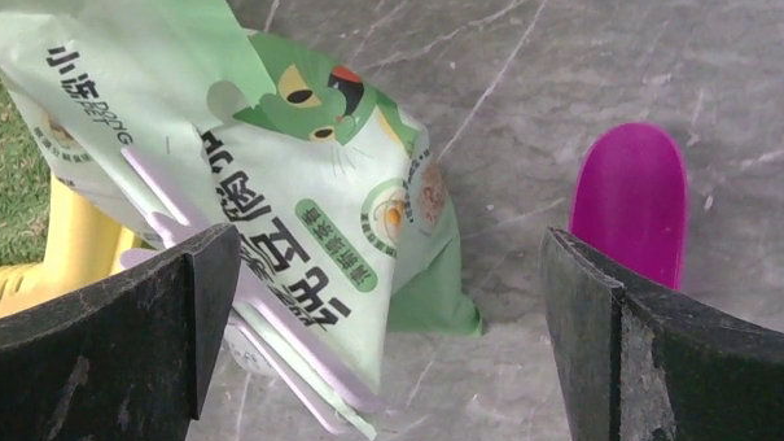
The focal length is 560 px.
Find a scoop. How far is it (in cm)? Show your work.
Location: (627, 219)
Opposite edges: (576, 196), (687, 208)
Size in the image = sqrt((687 - 576)^2 + (208 - 196)^2) = 112 px
Real size: about 5.5 cm
Depth = focal length * real size / size in the image = 560 * 5.5 / 112 = 27.5 cm
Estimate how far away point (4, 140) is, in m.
0.463
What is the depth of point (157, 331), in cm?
10.4
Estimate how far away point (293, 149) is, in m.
0.281
